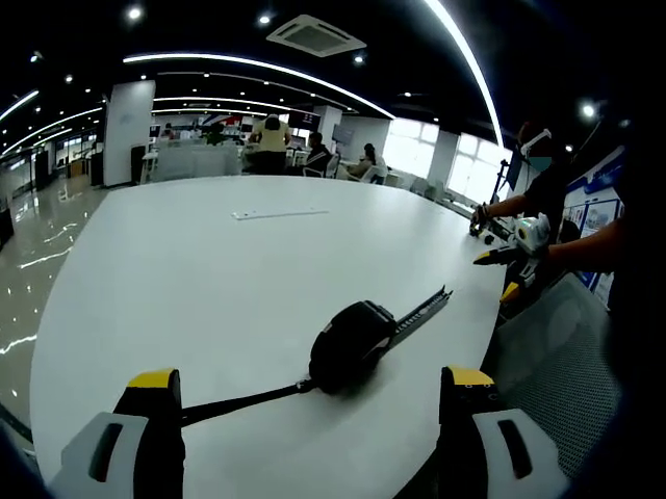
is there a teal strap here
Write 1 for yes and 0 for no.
0
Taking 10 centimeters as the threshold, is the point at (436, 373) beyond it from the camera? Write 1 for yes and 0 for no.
1
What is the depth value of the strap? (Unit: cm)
About 17.2 centimeters
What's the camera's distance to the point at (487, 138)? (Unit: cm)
About 374.0 centimeters
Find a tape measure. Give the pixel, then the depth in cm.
(352, 344), 17.2 centimeters
